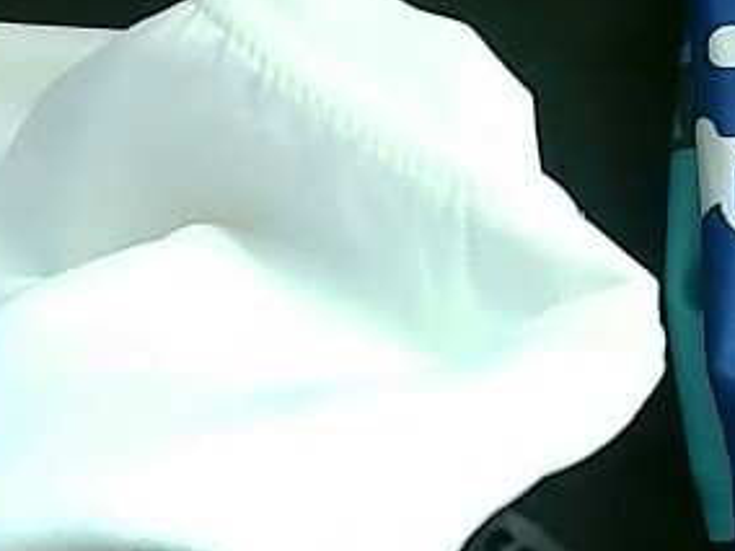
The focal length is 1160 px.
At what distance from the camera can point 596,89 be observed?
29.1 cm

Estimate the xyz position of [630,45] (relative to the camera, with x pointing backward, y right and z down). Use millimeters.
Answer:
(-294, 67, -58)

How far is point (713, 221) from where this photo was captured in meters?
0.254

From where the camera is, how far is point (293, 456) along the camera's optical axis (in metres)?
0.121

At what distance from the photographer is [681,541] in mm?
275

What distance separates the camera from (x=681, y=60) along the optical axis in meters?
0.293

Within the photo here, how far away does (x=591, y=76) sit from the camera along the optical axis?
0.292 m

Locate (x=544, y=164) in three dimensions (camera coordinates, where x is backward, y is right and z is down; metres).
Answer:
(-0.287, 0.044, -0.028)

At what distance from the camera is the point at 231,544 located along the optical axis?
0.110 m

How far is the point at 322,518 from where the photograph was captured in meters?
0.114

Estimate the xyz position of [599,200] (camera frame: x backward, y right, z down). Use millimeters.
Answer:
(-286, 57, -19)

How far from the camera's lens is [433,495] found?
118mm
